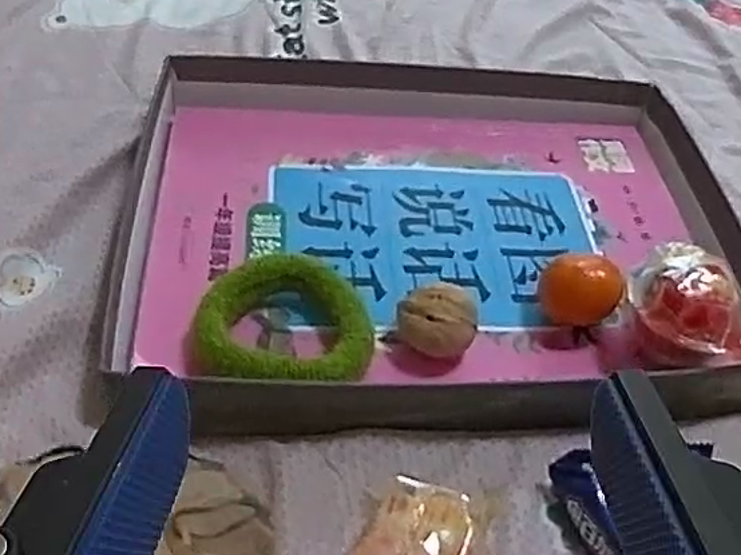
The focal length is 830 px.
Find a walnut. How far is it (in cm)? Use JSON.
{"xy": [435, 320], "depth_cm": 34.1}
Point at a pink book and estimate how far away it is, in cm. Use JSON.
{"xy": [385, 177], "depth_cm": 44.9}
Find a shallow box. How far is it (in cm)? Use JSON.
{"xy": [452, 404], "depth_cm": 31.8}
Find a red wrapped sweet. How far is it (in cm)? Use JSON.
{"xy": [693, 313], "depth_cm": 32.9}
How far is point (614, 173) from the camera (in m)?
0.475
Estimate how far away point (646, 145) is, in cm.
49.8
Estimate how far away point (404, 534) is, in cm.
25.7
